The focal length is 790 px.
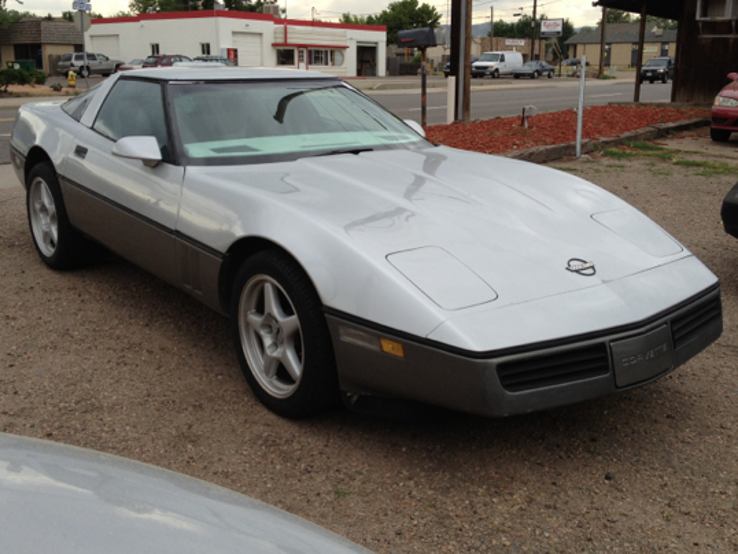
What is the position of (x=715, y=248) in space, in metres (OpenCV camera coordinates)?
(2.65, -0.22, 6.04)

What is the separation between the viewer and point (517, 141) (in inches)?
436

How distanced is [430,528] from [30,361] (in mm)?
2253

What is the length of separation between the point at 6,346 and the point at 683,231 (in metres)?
5.25

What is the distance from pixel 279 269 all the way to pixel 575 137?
959 cm

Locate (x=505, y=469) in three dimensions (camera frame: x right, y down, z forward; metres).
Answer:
(0.50, 0.71, 2.91)

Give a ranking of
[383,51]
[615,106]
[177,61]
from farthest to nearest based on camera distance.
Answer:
[383,51] > [177,61] > [615,106]

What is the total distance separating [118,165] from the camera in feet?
13.7

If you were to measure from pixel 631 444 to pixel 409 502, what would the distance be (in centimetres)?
97

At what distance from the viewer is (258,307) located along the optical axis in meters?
3.38

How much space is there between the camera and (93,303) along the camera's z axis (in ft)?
15.2

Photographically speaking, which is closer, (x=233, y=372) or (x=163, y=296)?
(x=233, y=372)

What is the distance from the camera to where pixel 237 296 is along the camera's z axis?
132 inches

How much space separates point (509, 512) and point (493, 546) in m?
0.20

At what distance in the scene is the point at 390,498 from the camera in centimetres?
273

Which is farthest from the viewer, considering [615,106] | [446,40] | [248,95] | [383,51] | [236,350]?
[383,51]

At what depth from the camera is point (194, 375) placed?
146 inches

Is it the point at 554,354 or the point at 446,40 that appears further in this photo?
the point at 446,40

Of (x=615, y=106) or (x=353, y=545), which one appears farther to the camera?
(x=615, y=106)

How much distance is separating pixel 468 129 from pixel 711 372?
9.67 meters

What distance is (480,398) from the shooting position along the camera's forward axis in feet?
8.50

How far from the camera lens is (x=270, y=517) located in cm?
153

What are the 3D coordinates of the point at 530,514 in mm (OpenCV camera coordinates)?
(535, 790, 2640)
